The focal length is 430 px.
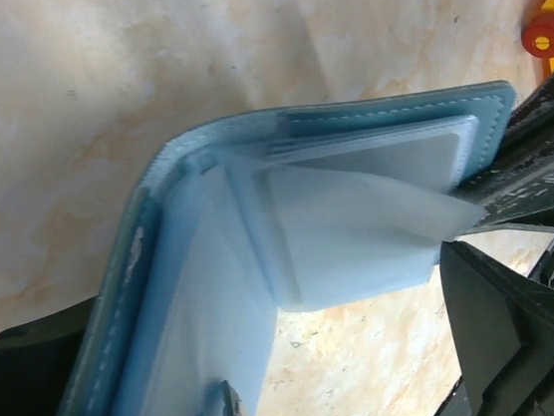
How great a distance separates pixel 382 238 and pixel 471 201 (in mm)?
30

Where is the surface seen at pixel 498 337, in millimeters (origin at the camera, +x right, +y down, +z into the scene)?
(54, 32, 100)

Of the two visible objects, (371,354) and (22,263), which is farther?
(371,354)

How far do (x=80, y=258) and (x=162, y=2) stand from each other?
3.10 inches

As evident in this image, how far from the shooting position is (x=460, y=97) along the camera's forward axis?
0.325 feet

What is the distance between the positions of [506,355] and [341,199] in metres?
0.057

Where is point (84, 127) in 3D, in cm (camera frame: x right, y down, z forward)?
(-5.3, -2.2, 12.5)

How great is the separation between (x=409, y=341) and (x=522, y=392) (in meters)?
0.188

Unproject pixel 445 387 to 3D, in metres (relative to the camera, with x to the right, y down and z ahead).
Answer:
(0.130, 0.139, 0.321)

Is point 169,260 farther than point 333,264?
No

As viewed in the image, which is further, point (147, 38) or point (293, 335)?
point (293, 335)

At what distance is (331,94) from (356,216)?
0.071 m

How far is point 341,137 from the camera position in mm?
103

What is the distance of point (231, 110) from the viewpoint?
151 millimetres

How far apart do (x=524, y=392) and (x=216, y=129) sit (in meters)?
0.089

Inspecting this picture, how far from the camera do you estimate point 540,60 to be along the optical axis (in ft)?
0.925

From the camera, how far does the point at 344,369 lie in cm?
23.1

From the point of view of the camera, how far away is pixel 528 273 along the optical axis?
1.231 feet

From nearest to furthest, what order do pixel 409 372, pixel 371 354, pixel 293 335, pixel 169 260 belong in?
1. pixel 169 260
2. pixel 293 335
3. pixel 371 354
4. pixel 409 372

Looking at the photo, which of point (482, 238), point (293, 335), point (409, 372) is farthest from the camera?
point (482, 238)

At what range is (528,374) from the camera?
85mm

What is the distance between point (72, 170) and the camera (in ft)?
0.414

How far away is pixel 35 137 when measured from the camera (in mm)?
119
